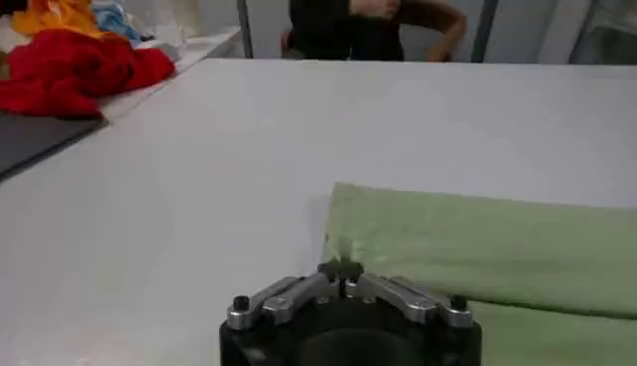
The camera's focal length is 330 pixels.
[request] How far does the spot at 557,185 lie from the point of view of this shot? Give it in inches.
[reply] 12.3 inches.
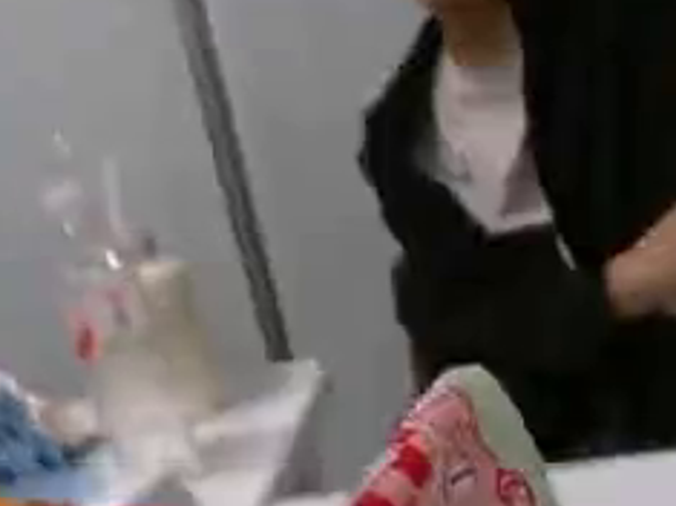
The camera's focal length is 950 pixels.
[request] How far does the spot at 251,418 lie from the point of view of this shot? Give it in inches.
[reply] 31.6 inches.
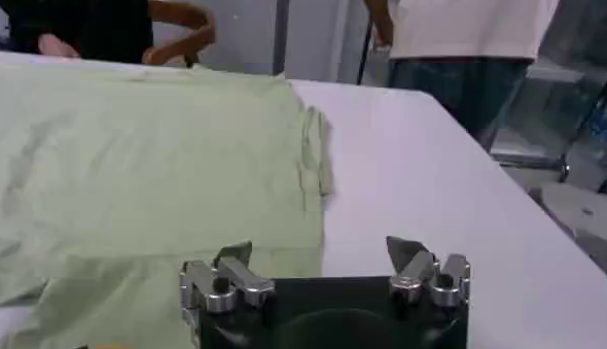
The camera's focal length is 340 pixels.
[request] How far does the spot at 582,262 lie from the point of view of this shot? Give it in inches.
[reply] 13.3 inches.
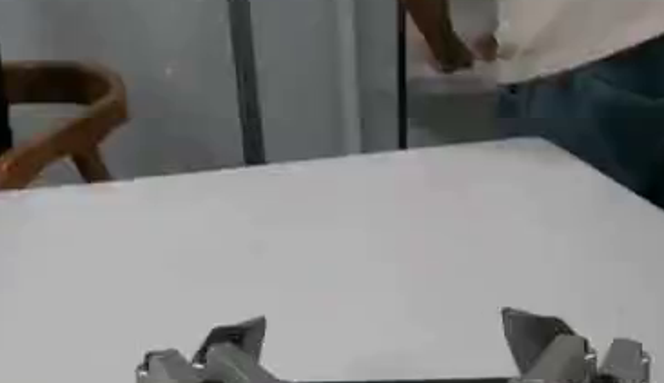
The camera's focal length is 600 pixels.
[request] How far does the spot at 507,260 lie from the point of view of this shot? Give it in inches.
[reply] 16.6 inches.
